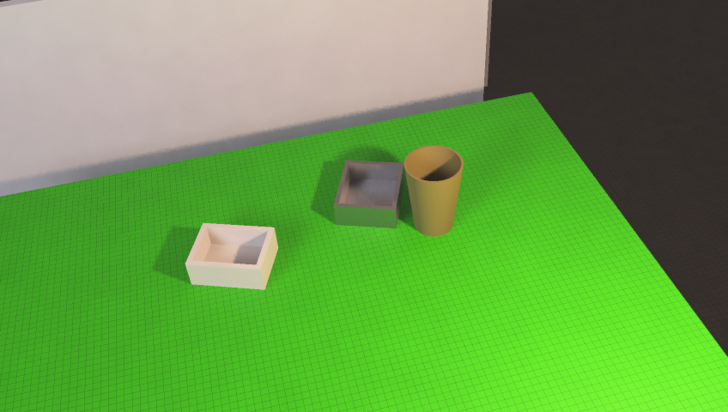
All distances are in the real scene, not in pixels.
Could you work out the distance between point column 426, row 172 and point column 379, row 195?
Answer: 10 centimetres
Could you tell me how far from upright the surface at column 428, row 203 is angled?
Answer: 6 deg
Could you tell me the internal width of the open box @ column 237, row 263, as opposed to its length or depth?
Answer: 6 centimetres
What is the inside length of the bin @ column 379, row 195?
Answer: 9 centimetres
